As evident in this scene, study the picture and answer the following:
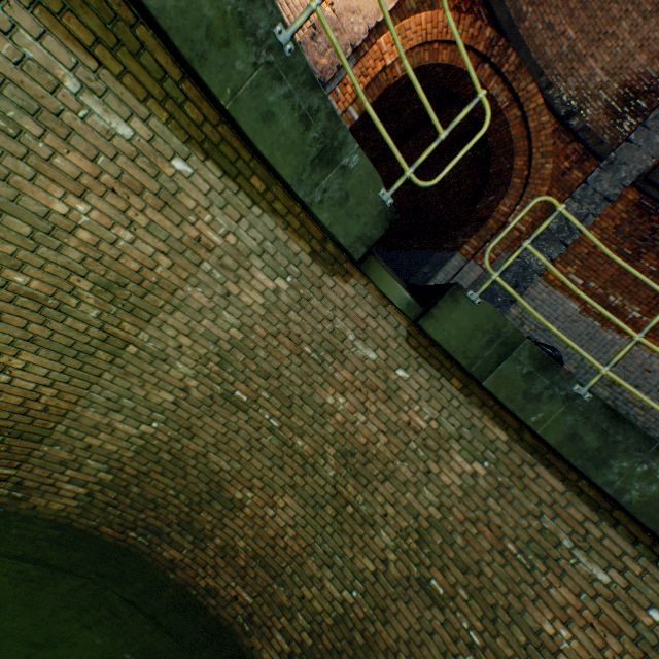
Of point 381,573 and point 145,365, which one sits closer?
point 145,365

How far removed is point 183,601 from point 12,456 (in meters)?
2.74

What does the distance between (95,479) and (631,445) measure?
5561 mm

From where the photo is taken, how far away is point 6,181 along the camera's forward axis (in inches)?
85.1

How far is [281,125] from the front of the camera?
258 centimetres

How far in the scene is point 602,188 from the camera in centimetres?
652

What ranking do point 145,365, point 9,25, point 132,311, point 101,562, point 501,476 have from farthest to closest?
point 101,562 > point 501,476 > point 145,365 > point 132,311 > point 9,25

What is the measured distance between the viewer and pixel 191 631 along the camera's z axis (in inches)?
166

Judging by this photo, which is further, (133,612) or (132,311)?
(133,612)

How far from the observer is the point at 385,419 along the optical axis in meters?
4.00

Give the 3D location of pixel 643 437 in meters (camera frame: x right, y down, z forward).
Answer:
(2.99, 1.03, 3.14)

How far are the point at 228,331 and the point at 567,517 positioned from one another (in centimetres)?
408

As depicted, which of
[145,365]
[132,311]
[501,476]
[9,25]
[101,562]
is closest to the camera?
[9,25]

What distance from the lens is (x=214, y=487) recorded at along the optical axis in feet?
13.2

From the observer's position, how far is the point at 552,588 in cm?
331

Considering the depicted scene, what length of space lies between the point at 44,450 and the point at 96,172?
2814 millimetres

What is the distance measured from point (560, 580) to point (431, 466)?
154cm

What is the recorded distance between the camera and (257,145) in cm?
257

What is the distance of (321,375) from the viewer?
3.91m

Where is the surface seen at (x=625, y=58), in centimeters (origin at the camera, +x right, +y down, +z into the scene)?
(594, -545, 661)

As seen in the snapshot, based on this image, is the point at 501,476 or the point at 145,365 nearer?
the point at 145,365

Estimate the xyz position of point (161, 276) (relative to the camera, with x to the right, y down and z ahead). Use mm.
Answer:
(-1549, -488, 3031)

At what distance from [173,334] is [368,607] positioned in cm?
383
